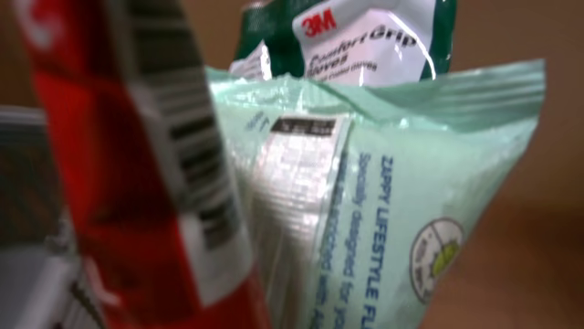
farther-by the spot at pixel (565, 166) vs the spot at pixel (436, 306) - 13 cm.
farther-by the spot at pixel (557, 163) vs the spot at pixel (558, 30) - 16 cm.
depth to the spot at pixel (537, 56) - 51 cm.
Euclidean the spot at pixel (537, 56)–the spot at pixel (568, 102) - 12 cm.
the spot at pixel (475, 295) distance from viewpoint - 56 cm.
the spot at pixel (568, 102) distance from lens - 55 cm.
